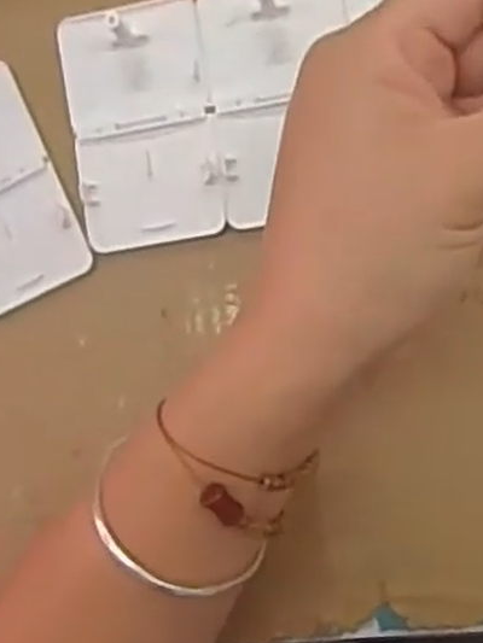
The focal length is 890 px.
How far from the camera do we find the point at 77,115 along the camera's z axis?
346mm

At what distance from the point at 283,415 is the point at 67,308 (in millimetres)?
136

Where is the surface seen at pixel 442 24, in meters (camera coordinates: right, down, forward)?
(0.049, -0.071, 0.225)

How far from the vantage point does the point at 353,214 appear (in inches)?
8.79

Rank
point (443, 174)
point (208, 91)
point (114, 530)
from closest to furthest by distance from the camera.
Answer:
point (443, 174)
point (114, 530)
point (208, 91)

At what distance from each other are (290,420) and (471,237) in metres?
0.068

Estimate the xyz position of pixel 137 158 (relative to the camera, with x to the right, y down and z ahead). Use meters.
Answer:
(-0.038, -0.059, 0.341)

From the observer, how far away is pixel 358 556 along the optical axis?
321mm

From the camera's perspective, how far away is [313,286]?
0.230m

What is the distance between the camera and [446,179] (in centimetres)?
21.7

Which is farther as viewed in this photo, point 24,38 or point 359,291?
point 24,38

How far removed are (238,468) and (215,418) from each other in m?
0.016

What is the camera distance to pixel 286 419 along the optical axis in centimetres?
24.1

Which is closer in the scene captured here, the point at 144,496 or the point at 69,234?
the point at 144,496

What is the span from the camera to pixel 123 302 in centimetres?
34.3

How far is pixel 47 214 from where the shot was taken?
346mm

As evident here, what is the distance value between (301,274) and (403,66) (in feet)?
0.181

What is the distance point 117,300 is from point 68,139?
0.062m

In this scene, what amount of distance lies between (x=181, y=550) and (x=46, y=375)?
110mm

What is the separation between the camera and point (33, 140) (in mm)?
350

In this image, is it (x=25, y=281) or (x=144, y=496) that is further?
(x=25, y=281)

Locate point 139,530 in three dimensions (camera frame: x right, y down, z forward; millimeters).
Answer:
(-31, 62, 261)

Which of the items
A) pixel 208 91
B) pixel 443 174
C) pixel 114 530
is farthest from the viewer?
pixel 208 91
